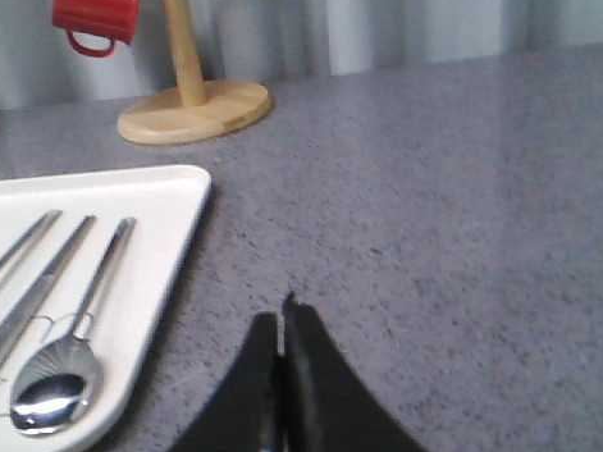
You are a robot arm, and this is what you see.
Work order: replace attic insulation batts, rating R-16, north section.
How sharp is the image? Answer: The image is somewhat soft and low in resolution.
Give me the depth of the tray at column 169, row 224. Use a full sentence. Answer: Along the camera's viewing axis, the tray at column 169, row 224 is 0.412 m out.
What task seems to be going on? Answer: A gripper seems to be working at a counter with cutlery and a mug, but the exact task isn't clear.
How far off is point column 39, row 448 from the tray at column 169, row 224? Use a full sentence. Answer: The vector from the tray at column 169, row 224 to point column 39, row 448 has a length of 0.185 m.
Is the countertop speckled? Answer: Yes, it is.
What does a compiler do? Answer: Translates source code into machine code
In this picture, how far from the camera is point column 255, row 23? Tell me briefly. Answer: The camera depth at point column 255, row 23 is 0.642 m.
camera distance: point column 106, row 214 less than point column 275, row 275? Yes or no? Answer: no
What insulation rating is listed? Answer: The listed insulation rating is R-16.
